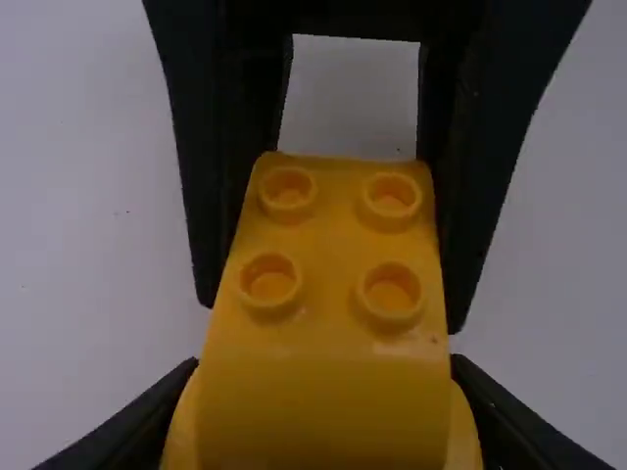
### In gripper terms, how much left/right and up/down until the tool tip points at the orange-yellow block near (323,371)? Measure in mm.
Move the gripper 0 mm to the left and 32 mm up.

